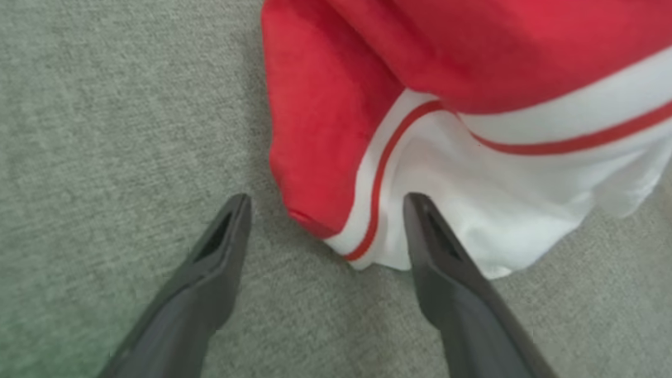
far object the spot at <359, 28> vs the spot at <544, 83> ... the spot at <359, 28>
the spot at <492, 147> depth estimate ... 9.3 centimeters
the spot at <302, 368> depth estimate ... 9.6 centimeters
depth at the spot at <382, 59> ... 10.5 centimeters
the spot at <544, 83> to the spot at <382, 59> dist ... 4.2 centimeters
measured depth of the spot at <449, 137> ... 10.0 centimeters
